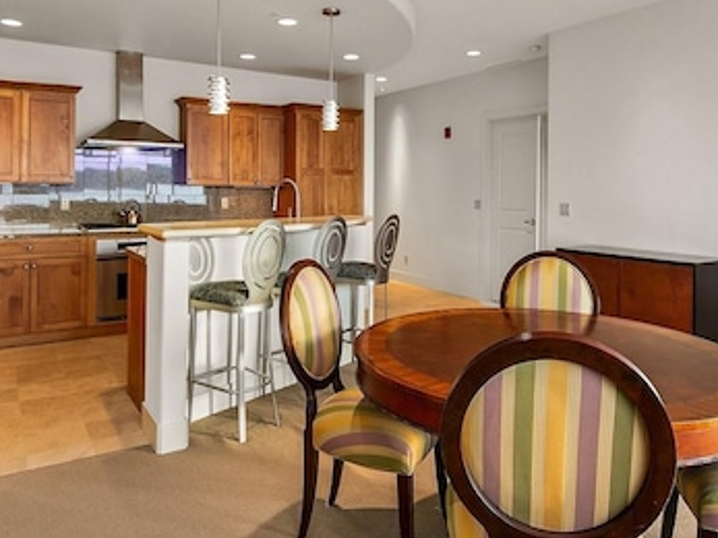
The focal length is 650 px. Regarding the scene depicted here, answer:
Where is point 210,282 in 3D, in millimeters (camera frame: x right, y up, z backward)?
(-834, -74, -3653)

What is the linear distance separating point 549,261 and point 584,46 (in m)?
2.99

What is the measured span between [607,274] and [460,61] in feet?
10.2

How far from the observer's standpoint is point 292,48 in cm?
559

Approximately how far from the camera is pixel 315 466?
2.35m

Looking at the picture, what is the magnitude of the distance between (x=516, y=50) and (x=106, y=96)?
3.86 m

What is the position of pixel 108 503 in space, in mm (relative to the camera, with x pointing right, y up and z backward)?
(-1022, -959, -2678)

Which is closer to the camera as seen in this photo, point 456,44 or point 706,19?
point 706,19

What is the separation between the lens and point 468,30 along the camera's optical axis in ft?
17.7

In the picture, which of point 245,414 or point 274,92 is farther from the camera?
point 274,92

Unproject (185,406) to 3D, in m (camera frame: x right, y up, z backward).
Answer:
(-0.87, -0.69, -3.29)

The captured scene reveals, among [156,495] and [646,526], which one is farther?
[156,495]

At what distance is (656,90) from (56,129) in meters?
4.84

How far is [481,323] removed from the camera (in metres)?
2.46

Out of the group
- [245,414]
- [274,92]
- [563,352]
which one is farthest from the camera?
[274,92]

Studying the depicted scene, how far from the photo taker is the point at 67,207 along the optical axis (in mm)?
5974

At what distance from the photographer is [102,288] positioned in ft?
18.6

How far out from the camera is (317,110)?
21.9ft

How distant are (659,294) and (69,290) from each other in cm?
458

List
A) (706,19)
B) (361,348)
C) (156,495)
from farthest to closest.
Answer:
(706,19) > (156,495) > (361,348)

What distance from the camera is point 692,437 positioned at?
4.71ft

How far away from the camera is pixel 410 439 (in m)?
2.07

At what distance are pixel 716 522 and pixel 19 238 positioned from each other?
520cm
